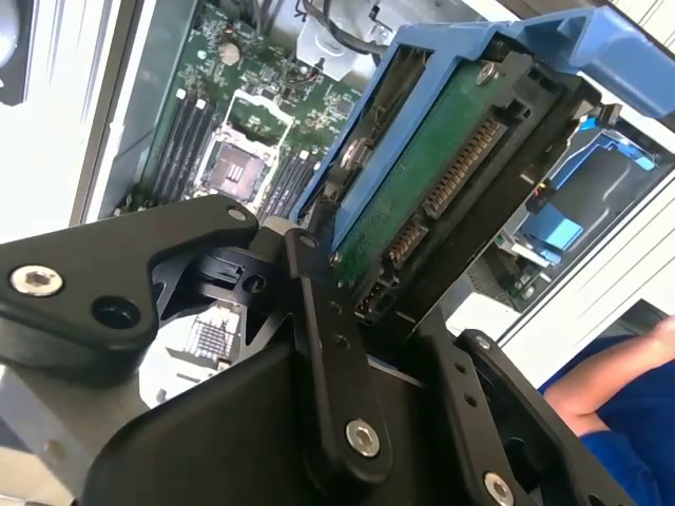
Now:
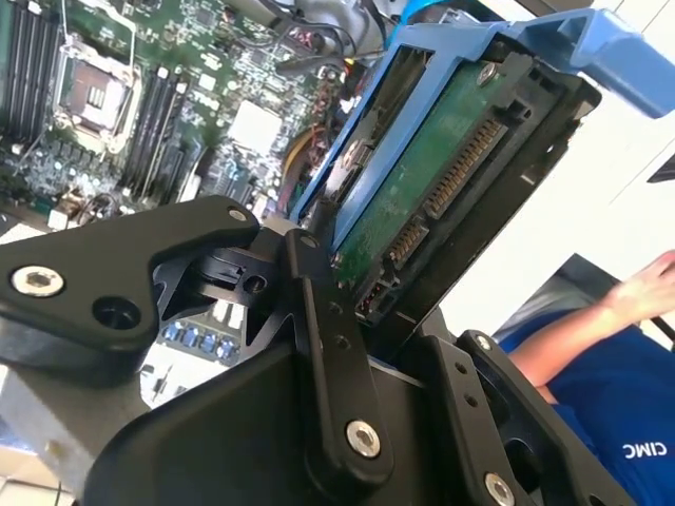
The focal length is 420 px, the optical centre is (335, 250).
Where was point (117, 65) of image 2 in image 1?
[262, 148]
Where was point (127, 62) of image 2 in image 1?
[271, 145]
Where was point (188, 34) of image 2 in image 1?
[327, 120]
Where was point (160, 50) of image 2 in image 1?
[300, 133]
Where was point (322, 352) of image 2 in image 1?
on the gripper
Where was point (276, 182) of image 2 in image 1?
hidden
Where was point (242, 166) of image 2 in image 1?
hidden
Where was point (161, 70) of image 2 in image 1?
[302, 151]
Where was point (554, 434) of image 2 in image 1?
on the gripper
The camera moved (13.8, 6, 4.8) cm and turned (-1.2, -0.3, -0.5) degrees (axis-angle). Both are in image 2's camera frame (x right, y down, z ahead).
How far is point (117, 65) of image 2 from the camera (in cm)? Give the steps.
Match in image 1: (262, 148)
Lens distortion: small
Without the rotation = (262, 148) rotated by (1.2, 0.3, 0.5) degrees = (265, 138)
Parallax in x = 265 - 117 = 148 px
Pixels from centre = 265 - 335 = -70 px
Depth = (focal length · move right - pixels from centre · move ahead) / parallax = (420 · 13.8 - (-70) · 4.8) / 148 = (5796 - (-336)) / 148 = 6132 / 148 = 41.4 cm
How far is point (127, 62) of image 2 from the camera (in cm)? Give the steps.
Match in image 1: (271, 145)
Lens distortion: small
Without the rotation = (271, 145) rotated by (1.2, 0.3, 0.5) degrees = (274, 135)
Parallax in x = 274 - 127 = 147 px
Pixels from centre = 274 - 335 = -61 px
Depth = (focal length · move right - pixels from centre · move ahead) / parallax = (420 · 13.8 - (-61) · 4.8) / 147 = (5796 - (-292.8)) / 147 = 6088.8 / 147 = 41.4 cm
